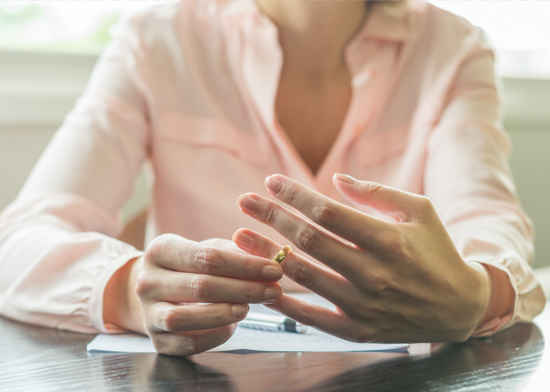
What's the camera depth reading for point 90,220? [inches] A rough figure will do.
26
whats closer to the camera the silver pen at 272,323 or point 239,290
point 239,290
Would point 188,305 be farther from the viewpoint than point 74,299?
no
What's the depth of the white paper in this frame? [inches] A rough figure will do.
19
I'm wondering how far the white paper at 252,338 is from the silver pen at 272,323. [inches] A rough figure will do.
1
